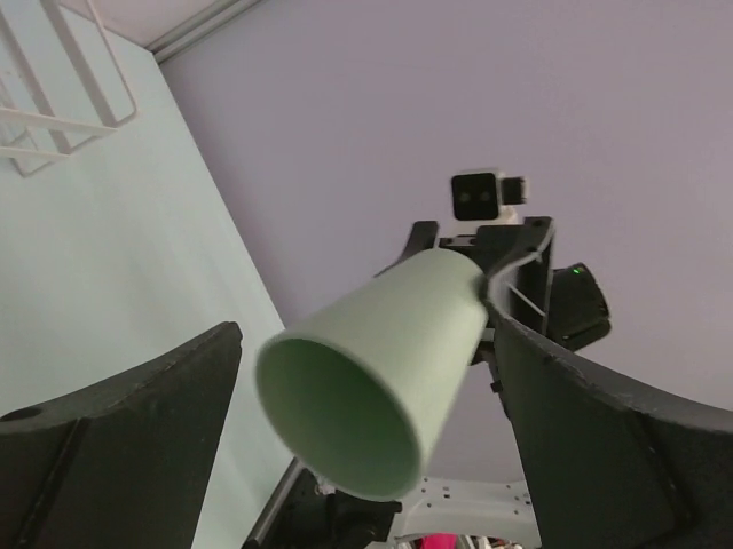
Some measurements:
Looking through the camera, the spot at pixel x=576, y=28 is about 0.696 m away.
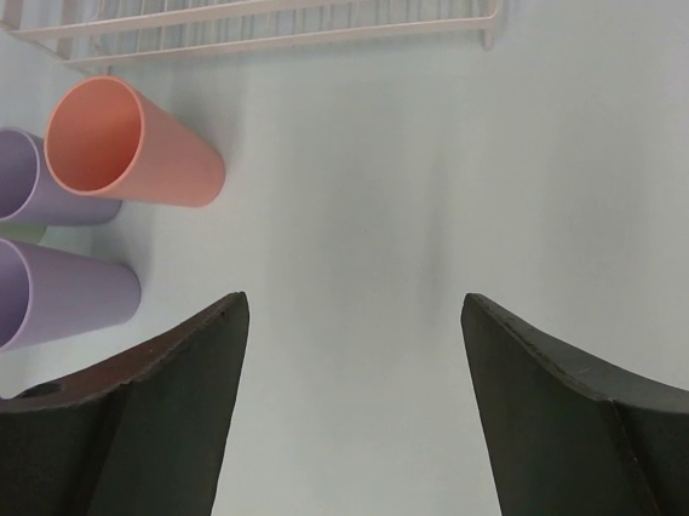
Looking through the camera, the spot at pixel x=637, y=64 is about 0.344 m away.
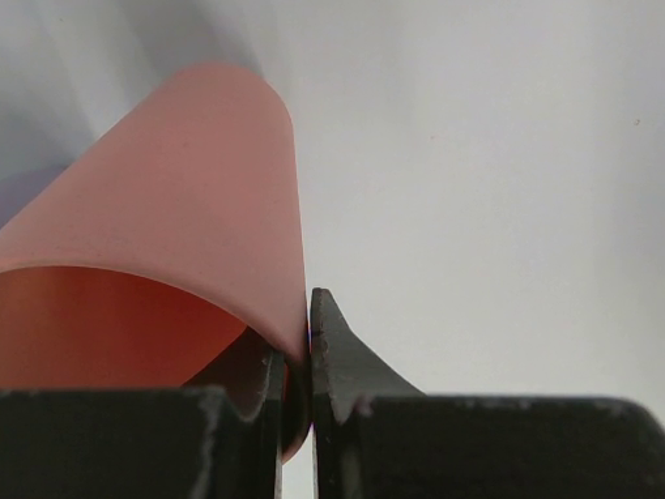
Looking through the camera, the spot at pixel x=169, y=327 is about 0.151 m away.
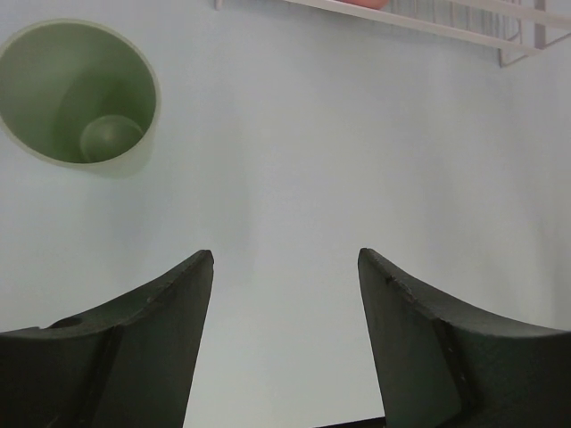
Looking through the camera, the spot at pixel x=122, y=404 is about 0.073 m away.
